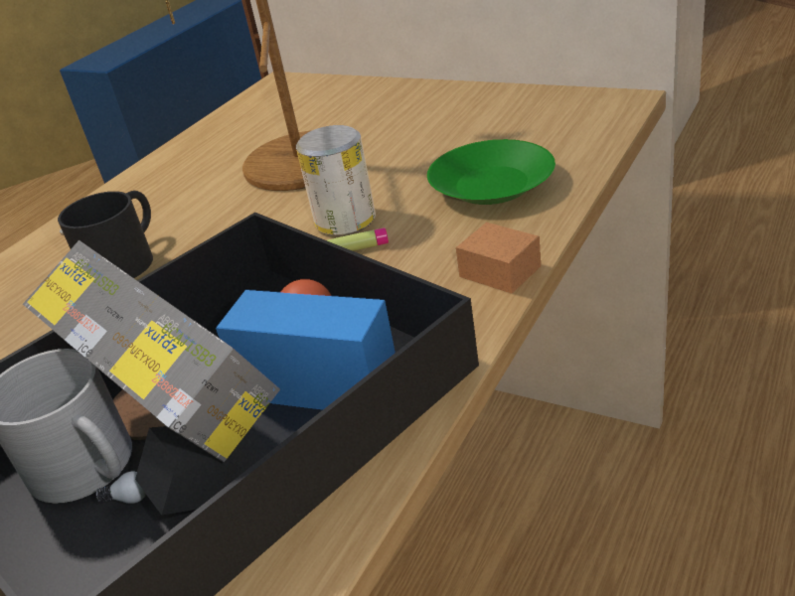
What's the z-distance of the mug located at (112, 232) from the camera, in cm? 92.5
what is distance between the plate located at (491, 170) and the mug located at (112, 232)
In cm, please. 45.8
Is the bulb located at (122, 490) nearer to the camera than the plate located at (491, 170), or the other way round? bulb
